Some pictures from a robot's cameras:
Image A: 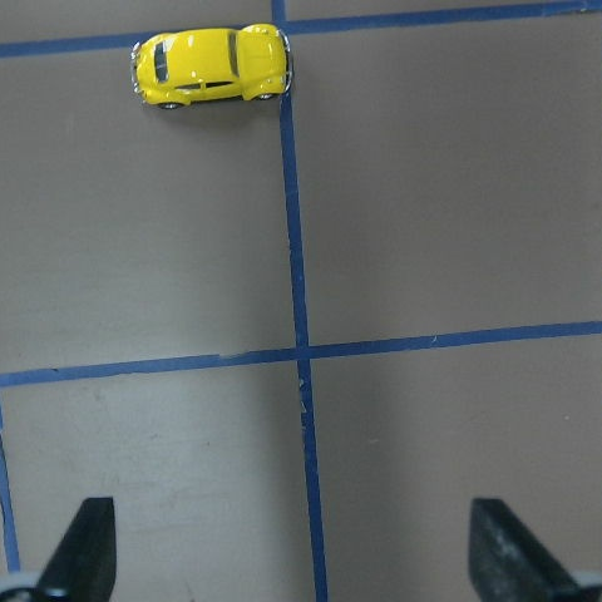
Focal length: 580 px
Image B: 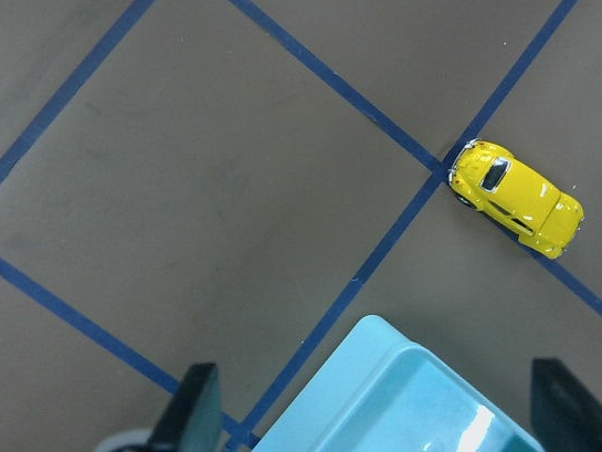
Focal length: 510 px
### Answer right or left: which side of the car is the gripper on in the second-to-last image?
Right.

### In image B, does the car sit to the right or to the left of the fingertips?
Right.

